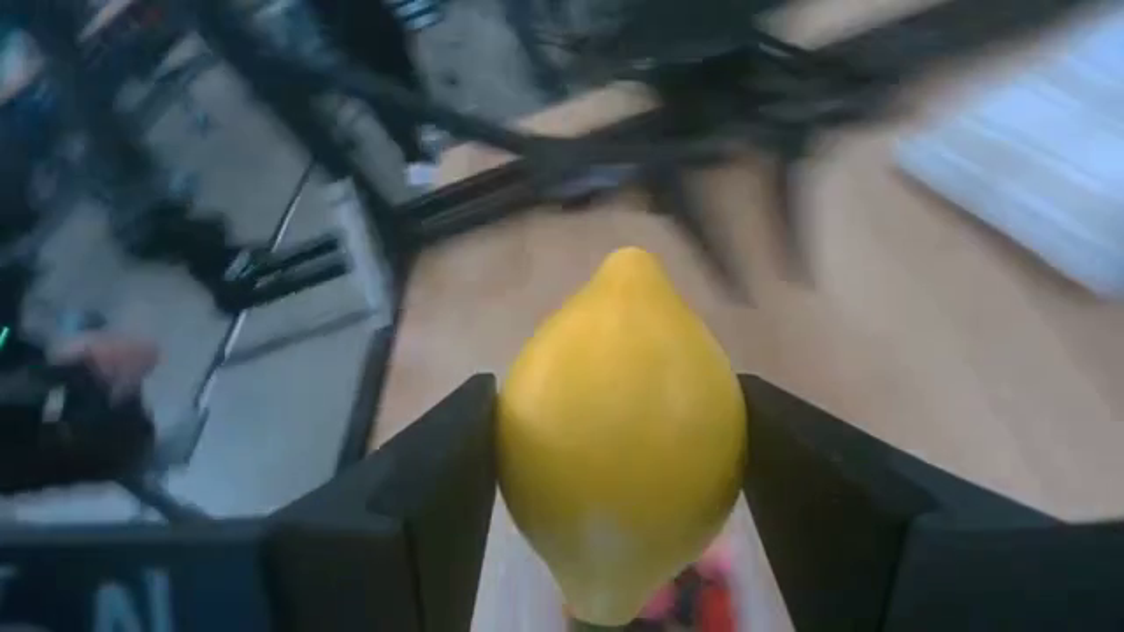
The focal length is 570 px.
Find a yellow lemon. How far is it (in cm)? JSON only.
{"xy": [619, 427], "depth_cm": 8.3}
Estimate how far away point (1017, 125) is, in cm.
31.6
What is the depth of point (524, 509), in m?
0.092
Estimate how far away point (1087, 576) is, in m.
0.038
